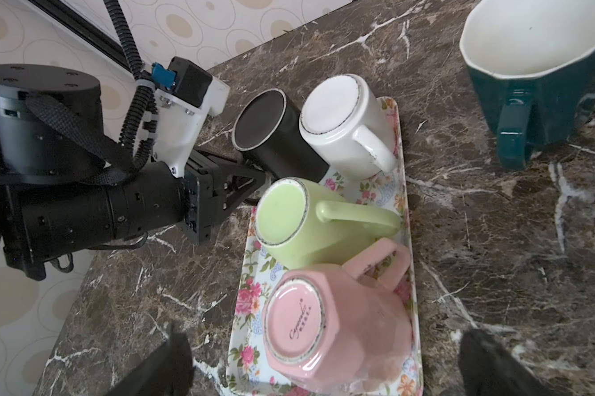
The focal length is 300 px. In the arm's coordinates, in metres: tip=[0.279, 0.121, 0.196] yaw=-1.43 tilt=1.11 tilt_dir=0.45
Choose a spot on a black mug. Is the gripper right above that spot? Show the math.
Black mug: pixel (271, 130)
Where the gripper would land: (456, 366)
Gap right in the picture ≈ -0.122 m
Gap up in the picture ≈ 0.196 m
Picture right, in the arm's axes = (cos(yaw), sin(yaw)) = (cos(-1.43), sin(-1.43)) = (0.140, -0.990)
Picture up, in the arm's axes = (-sin(yaw), cos(yaw)) = (0.990, 0.140)
Move = gap right × picture right + gap up × picture up = -0.122 × (0.140, -0.990) + 0.196 × (0.990, 0.140) = (0.177, 0.148) m
Target = tip + move = (0.279, 0.121) + (0.177, 0.148) = (0.456, 0.269) m
Length of the move = √(0.177² + 0.148²) = 0.231 m
Lined up (within 0.02 m)? 0.231 ≥ 0.02, so no
